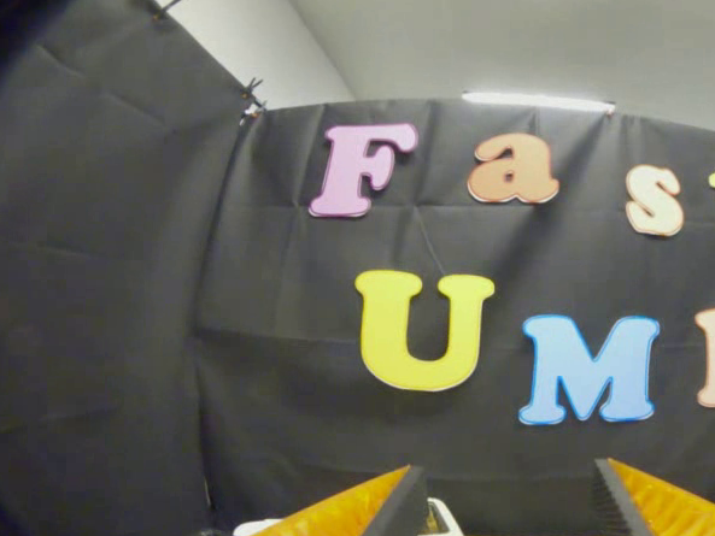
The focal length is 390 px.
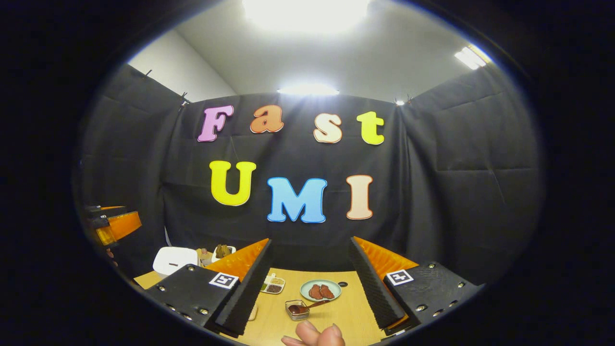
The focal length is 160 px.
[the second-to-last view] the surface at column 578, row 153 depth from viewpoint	0.907 m.
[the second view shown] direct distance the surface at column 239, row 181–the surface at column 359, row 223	0.796 m.
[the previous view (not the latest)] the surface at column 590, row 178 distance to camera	0.878 m.
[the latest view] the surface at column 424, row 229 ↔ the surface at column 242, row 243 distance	1.165 m.
